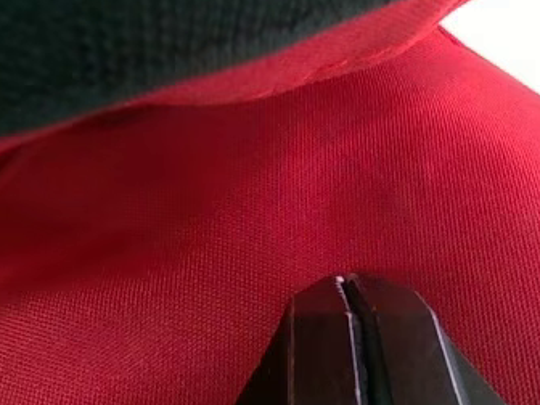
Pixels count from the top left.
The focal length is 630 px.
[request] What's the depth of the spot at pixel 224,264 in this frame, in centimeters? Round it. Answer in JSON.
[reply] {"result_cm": 10}
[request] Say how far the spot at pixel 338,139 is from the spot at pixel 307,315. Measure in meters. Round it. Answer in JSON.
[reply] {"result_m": 0.05}
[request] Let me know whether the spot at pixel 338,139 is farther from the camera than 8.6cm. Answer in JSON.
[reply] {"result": true}
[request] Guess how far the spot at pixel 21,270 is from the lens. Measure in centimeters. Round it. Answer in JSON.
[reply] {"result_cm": 11}
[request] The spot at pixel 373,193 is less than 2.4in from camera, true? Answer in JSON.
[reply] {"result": false}
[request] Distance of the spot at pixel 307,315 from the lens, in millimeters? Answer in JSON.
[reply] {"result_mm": 74}
